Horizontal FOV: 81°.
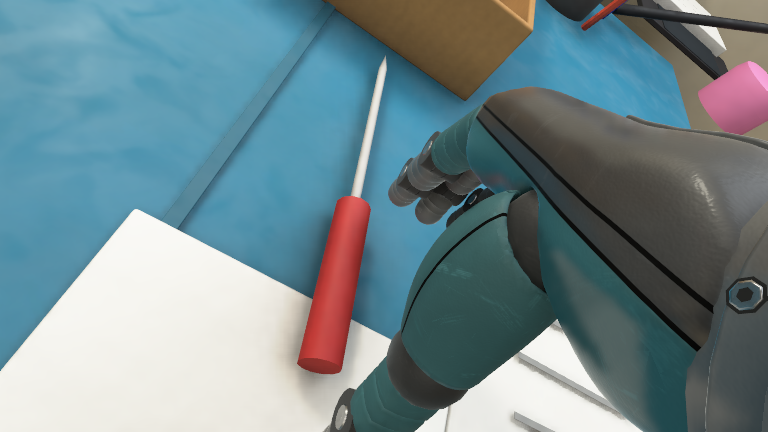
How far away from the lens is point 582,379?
0.292m

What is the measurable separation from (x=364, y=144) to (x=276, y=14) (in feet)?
0.401

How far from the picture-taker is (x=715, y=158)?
0.063m

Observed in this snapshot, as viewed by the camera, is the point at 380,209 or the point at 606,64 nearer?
the point at 380,209

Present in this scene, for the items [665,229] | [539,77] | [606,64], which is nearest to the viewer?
[665,229]

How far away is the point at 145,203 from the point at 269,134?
82 millimetres

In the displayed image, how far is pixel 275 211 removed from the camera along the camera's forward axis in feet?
0.791

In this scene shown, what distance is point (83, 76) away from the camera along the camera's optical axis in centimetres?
22.3

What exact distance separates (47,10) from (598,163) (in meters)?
0.276

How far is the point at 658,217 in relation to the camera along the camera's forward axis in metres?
0.061

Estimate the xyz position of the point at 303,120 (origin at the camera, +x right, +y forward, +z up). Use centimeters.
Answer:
(-5.0, 28.2, 6.0)

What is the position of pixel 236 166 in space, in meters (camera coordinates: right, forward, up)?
(-0.079, 0.242, 0.027)

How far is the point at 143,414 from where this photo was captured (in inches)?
6.58

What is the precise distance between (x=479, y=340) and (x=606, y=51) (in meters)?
0.666

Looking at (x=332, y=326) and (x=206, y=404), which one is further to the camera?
(x=332, y=326)

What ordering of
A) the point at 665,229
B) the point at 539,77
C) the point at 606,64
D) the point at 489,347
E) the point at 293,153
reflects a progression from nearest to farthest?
the point at 665,229 → the point at 489,347 → the point at 293,153 → the point at 539,77 → the point at 606,64

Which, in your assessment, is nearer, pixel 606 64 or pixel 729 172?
pixel 729 172

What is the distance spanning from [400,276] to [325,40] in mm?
185

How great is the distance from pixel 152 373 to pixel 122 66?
0.159 m

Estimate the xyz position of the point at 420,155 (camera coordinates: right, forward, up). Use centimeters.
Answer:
(1.5, 18.7, 2.5)

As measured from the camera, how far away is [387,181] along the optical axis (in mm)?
294

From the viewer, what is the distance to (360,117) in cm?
31.0

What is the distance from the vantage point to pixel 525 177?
0.094 meters
